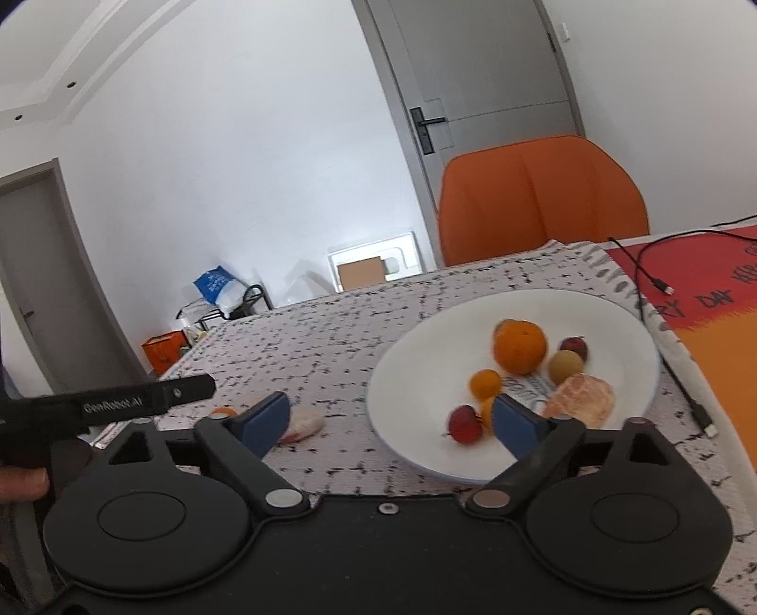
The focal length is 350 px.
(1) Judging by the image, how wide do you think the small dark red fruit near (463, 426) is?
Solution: 2.0 cm
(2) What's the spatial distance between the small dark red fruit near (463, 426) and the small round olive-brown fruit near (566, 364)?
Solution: 8.2 cm
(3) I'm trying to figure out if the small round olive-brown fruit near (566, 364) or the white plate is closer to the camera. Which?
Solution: The small round olive-brown fruit
